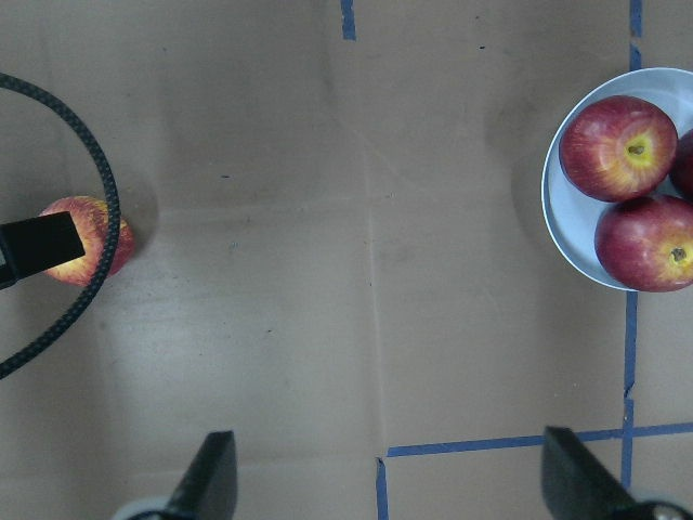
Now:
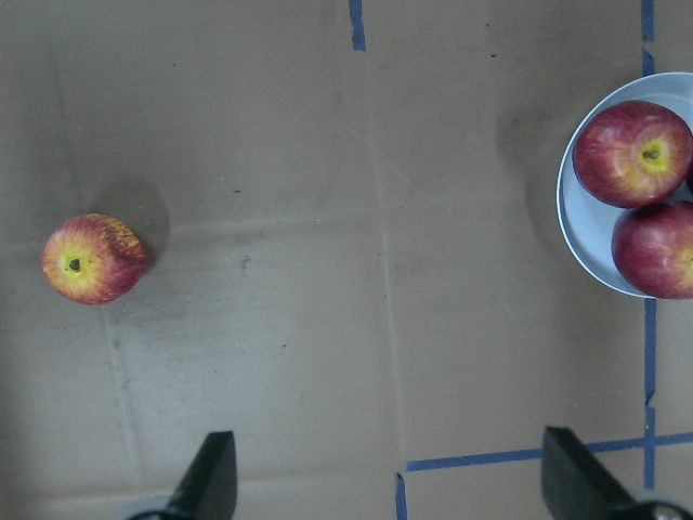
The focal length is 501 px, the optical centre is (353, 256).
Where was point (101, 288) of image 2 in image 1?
[88, 269]
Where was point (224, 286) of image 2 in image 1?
[211, 271]
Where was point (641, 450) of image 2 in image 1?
[619, 440]
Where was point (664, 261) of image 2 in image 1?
[644, 254]
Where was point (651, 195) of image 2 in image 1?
[634, 189]
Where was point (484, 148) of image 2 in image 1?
[471, 140]
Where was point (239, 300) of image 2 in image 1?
[226, 285]
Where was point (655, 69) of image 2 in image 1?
[642, 64]
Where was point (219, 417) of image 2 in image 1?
[203, 400]
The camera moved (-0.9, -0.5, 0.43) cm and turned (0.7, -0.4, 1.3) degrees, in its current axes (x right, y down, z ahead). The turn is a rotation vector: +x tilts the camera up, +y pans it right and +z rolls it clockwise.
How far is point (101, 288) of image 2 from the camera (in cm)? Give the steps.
Same point in image 1: (88, 269)
Lens distortion: small
Without the rotation = (88, 269) rotated by (-0.7, 0.4, -1.3) degrees = (93, 281)
Parallax in x = 93 - 101 = -8 px, too small to triangulate
Depth ≈ 38.0 cm
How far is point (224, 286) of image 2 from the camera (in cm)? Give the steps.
Same point in image 1: (211, 271)
Lens distortion: small
Without the rotation = (211, 271) rotated by (-0.7, 0.4, -1.3) degrees = (215, 280)
Parallax in x = 215 - 224 = -9 px, too small to triangulate
Depth ≈ 43.7 cm
